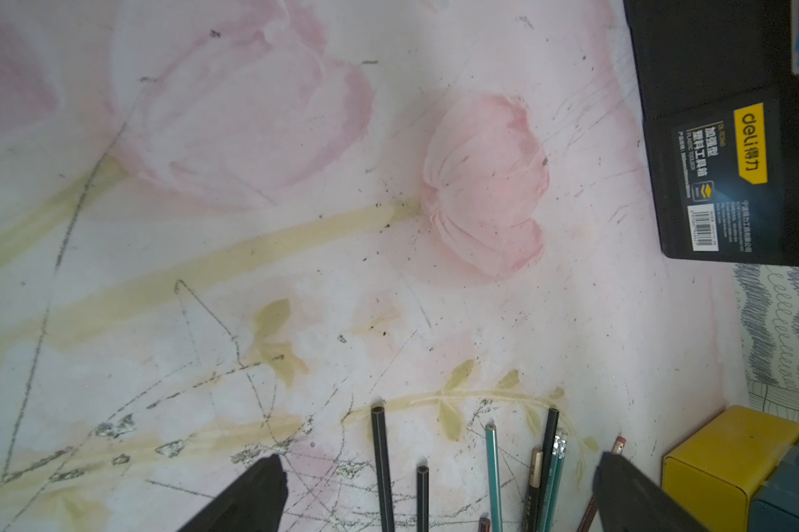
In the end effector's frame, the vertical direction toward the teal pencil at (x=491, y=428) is down.
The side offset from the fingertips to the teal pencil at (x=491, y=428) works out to 3.5 cm right.
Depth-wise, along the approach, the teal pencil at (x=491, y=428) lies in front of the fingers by 10.2 cm.
